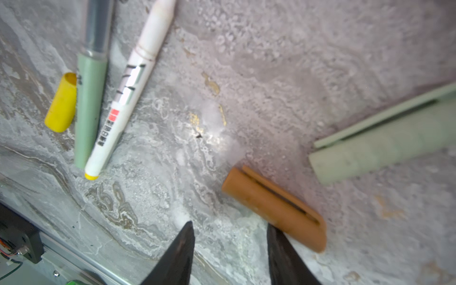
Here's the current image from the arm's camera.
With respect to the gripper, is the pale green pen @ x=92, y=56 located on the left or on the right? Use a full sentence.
The lateral correction needed for the pale green pen @ x=92, y=56 is to the left.

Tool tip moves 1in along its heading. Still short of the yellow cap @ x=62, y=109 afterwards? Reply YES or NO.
YES

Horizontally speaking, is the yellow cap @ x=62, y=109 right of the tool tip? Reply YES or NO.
NO

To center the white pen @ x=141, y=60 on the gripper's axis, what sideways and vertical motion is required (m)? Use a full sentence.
To center the white pen @ x=141, y=60 on the tool axis, the gripper moves 0.039m left and 0.084m up.

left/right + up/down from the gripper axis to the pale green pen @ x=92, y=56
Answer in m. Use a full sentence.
Aligning the claw with the pale green pen @ x=92, y=56 in the gripper frame takes 0.067m left and 0.086m up.

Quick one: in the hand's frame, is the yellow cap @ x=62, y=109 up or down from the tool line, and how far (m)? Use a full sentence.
The gripper's vertical error to the yellow cap @ x=62, y=109, expressed in its own frame, is 0.058m up.

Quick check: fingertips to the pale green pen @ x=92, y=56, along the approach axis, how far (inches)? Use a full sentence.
The forward offset of the pale green pen @ x=92, y=56 from the gripper's fingertips along the gripper's axis is 1.1in.

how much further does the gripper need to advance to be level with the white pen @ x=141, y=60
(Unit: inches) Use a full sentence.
Counting only the direction the gripper points, the white pen @ x=141, y=60 is ahead of the jaw tips by 0.8in.

